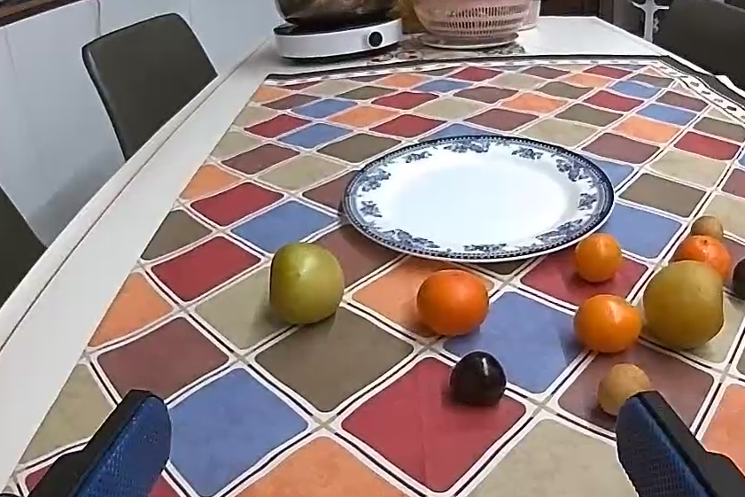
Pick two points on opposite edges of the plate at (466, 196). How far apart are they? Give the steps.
Real size ≈ 21.4 cm
Edge pixels: (344, 198), (613, 198)
Size in pixels = 613 − 344 = 269 px
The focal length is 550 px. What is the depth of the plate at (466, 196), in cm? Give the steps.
Distance = focal length × real size / size in pixels = 550 × 21.4 / 269 = 43.8 cm
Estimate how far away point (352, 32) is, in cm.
90.0
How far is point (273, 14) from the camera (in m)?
1.983
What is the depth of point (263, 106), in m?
0.745
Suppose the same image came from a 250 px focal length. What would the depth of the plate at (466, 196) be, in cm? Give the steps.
Distance = focal length × real size / size in pixels = 250 × 21.4 / 269 = 19.9 cm
